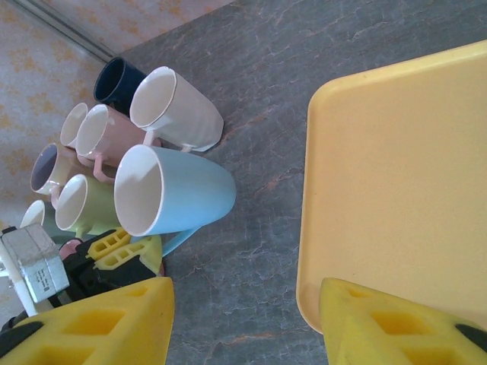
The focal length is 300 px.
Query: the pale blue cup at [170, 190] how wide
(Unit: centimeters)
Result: 11 cm
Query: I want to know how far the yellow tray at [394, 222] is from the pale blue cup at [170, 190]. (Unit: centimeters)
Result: 20 cm
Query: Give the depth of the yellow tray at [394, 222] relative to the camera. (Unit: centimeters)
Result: 27 cm
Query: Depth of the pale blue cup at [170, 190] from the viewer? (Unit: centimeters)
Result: 24 cm
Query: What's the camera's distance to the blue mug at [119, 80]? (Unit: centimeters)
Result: 55 cm
